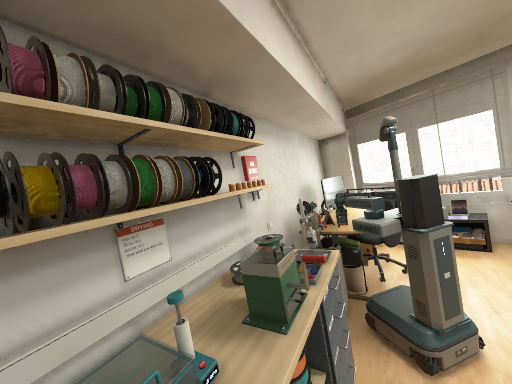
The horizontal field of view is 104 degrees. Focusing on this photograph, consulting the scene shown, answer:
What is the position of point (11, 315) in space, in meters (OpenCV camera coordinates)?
(-0.658, 0.332, 0.536)

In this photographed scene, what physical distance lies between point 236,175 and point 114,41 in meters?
0.934

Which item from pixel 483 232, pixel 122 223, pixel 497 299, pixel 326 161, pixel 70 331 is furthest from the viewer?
pixel 326 161

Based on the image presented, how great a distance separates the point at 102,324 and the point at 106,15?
3.296ft

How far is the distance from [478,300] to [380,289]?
74.8 centimetres

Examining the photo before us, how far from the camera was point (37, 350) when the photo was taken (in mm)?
533

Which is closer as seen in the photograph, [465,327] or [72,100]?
[72,100]

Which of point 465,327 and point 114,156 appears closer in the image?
point 114,156

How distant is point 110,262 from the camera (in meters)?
0.741

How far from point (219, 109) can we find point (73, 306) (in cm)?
98.0

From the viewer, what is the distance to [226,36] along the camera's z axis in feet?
2.691

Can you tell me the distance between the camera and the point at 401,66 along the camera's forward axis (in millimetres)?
2455

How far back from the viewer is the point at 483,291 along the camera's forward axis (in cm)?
187.4

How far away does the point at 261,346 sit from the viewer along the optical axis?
615 millimetres

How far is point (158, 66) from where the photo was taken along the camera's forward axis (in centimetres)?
92.6

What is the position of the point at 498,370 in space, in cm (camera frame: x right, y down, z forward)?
(147.1, 108.3, 120.9)

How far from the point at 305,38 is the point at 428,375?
2.536 metres

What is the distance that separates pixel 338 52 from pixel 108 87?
6.786ft

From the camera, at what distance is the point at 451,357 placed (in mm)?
1230

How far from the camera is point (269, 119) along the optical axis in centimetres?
201.3

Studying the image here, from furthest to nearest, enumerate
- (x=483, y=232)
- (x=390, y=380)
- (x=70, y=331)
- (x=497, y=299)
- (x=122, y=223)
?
1. (x=483, y=232)
2. (x=497, y=299)
3. (x=390, y=380)
4. (x=122, y=223)
5. (x=70, y=331)

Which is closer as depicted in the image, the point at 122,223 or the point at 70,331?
the point at 70,331

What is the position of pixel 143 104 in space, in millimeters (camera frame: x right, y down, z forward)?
(-399, -310, 706)
